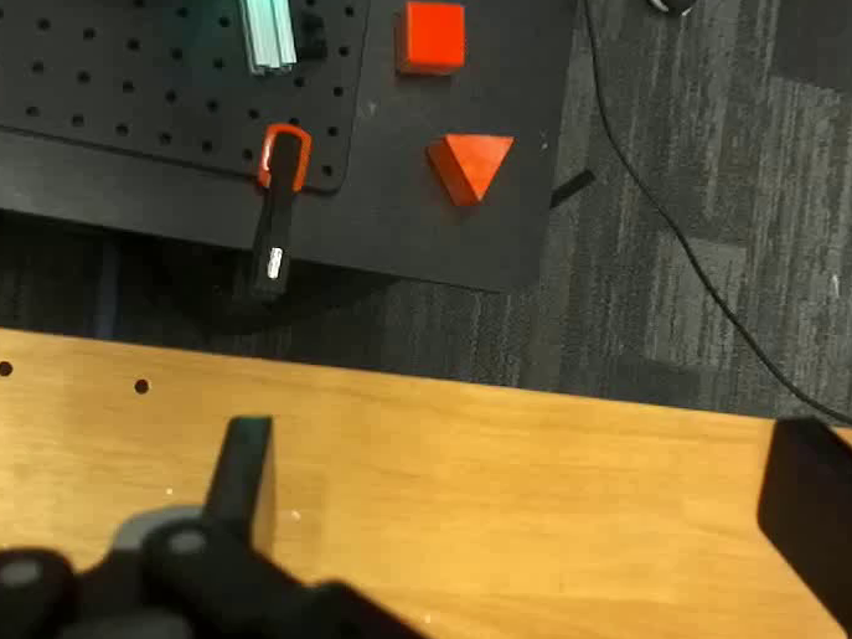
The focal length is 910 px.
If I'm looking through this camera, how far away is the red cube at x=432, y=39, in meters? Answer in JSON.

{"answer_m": 0.571}

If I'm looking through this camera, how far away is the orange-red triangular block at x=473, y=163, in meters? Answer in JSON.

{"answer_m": 0.567}

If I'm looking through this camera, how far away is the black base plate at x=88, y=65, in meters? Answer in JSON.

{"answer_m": 0.530}

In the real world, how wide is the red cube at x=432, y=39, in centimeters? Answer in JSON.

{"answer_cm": 4.2}

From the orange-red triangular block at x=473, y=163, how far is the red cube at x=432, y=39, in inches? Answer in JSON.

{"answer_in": 3.3}

